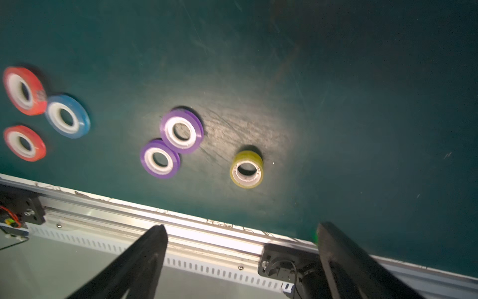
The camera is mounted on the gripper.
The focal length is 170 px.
(1) Lateral offset, tool tip to the purple roll @ (161, 171) (m)? Digits only. Count right as positive.
Solution: -0.110
(2) Q: how far are the fingertips from the back yellowish roll @ (248, 182) (m)? Digits only.
Solution: 0.129
(3) Give the depth of the purple roll @ (161, 171) relative to the camera. In m, please. Digits only.
Solution: 0.239
